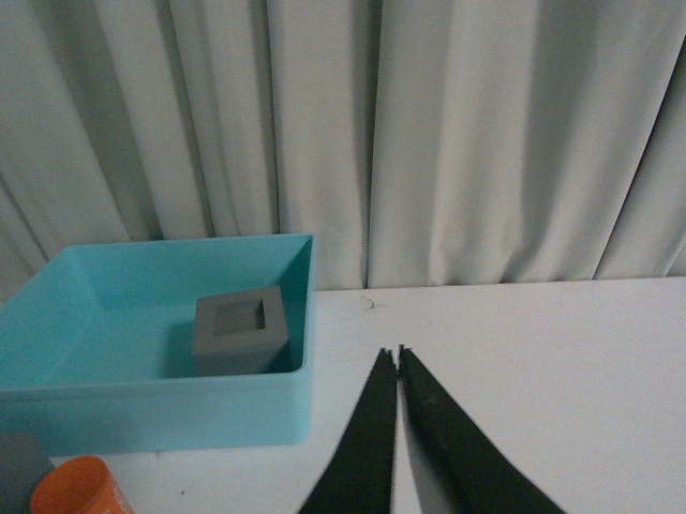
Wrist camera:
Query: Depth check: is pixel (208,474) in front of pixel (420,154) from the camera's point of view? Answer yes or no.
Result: Yes
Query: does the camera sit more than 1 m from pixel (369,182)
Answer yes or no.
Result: No
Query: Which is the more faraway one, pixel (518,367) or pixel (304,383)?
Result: Pixel (518,367)
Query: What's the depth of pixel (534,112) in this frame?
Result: Approximately 0.472 m
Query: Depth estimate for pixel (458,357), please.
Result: Approximately 0.494 m
